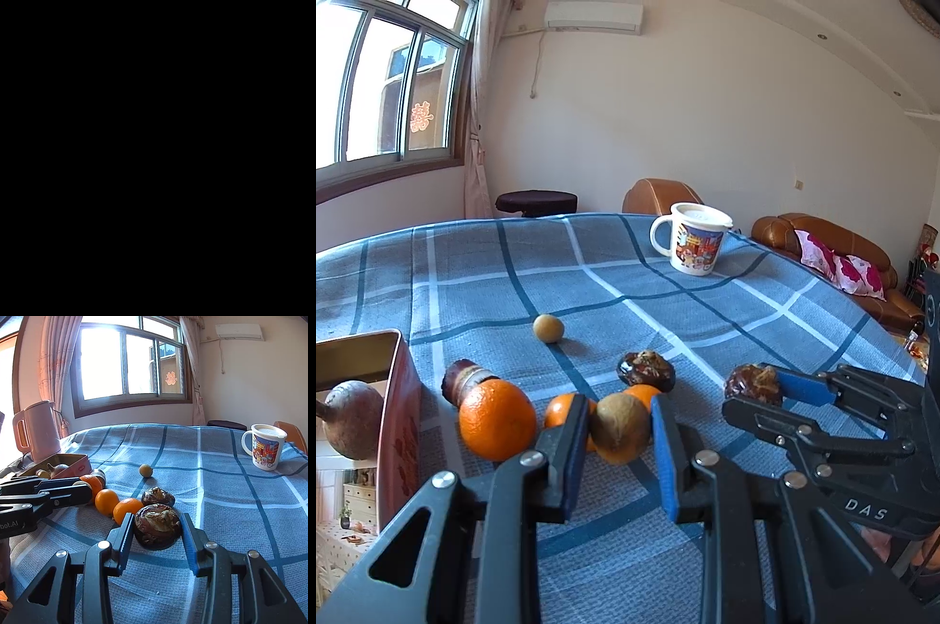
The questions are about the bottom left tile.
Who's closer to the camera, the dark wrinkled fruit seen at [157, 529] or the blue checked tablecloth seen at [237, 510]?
dark wrinkled fruit

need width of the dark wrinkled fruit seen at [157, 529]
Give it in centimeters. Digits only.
3.5

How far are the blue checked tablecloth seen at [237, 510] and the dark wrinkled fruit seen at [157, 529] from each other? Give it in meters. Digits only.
0.148

